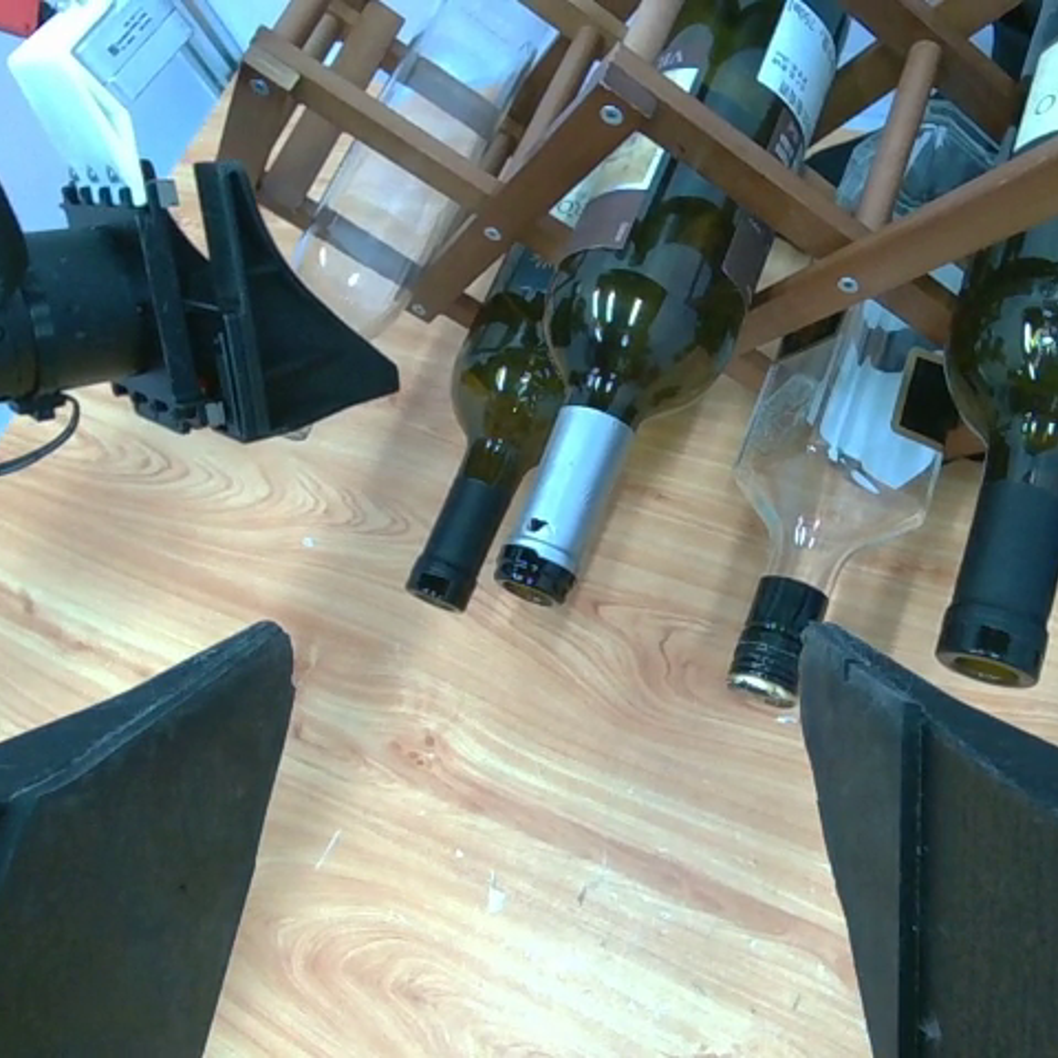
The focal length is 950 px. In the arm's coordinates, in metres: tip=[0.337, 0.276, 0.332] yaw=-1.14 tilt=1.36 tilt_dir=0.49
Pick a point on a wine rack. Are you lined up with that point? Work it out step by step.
Wine rack: at (600, 98)
Spot straight below the gripper: (765, 889)
Gap right in the image ≈ -0.006 m
Gap up in the image ≈ 0.209 m
Image right, in the arm's axes = (cos(yaw), sin(yaw)) = (cos(-1.14), sin(-1.14)) = (0.418, -0.909)
Image up, in the arm's axes = (-sin(yaw), cos(yaw)) = (0.909, 0.418)
Move = gap right × image right + gap up × image up = -0.006 × (0.418, -0.909) + 0.209 × (0.909, 0.418) = (0.187, 0.093) m
New position = tip + move = (0.337, 0.276) + (0.187, 0.093) = (0.524, 0.369) m
Distance to move = √(0.187² + 0.093²) = 0.209 m
Lined up (within 0.02 m)? 0.209 ≥ 0.02, so no
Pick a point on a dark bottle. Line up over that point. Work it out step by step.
Dark bottle: at (510, 386)
Spot straight below the gripper: (765, 889)
Gap right in the image ≈ -0.087 m
Gap up in the image ≈ 0.209 m
Image right, in the arm's axes = (cos(yaw), sin(yaw)) = (cos(-1.14), sin(-1.14)) = (0.418, -0.909)
Image up, in the arm's axes = (-sin(yaw), cos(yaw)) = (0.909, 0.418)
Move = gap right × image right + gap up × image up = -0.087 × (0.418, -0.909) + 0.209 × (0.909, 0.418) = (0.154, 0.166) m
New position = tip + move = (0.337, 0.276) + (0.154, 0.166) = (0.491, 0.442) m
Distance to move = √(0.154² + 0.166²) = 0.226 m
Already lined up (within 0.02 m)? 0.226 ≥ 0.02, so no
